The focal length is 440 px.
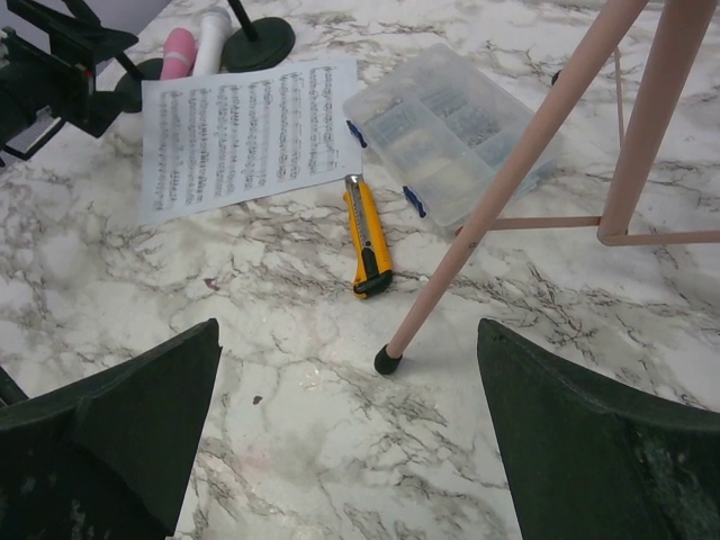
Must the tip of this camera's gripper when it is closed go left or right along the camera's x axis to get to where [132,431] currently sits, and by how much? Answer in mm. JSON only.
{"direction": "left", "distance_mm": 44}

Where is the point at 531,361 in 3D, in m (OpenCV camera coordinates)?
(0.039, 0.021, 0.103)

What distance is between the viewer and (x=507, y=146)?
397 millimetres

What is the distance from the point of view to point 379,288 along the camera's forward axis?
1.333 ft

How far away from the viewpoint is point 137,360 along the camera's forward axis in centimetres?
11.1

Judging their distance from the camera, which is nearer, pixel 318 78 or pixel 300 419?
pixel 300 419

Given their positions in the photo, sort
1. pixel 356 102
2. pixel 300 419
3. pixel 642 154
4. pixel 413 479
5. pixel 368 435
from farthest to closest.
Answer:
pixel 356 102, pixel 300 419, pixel 368 435, pixel 413 479, pixel 642 154

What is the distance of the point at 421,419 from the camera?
351mm

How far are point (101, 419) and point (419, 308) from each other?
243mm

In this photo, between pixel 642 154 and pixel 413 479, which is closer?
pixel 642 154

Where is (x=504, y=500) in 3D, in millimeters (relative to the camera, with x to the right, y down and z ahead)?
(100, 161, 309)

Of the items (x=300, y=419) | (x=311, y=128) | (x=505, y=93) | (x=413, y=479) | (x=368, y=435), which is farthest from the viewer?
(x=311, y=128)

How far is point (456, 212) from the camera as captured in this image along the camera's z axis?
382 millimetres

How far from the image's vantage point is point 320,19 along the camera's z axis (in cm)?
65.6

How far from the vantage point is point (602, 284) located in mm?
359

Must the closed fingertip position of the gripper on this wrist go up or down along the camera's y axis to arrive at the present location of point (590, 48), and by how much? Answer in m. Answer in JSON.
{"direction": "up", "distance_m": 0.113}

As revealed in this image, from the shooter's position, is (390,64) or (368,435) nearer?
(368,435)

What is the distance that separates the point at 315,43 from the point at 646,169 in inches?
20.28

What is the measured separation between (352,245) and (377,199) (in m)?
0.059

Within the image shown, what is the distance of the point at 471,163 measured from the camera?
0.401 metres

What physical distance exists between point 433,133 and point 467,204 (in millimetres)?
95

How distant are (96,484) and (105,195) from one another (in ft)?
2.063

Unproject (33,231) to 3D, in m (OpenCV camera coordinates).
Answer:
(-0.470, -0.060, 0.620)

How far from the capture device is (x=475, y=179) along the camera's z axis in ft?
1.281

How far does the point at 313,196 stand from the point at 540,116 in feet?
1.058

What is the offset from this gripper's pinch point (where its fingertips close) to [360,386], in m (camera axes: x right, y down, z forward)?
(0.003, 0.078, 0.229)

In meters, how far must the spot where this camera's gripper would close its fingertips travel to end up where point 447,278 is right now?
0.149
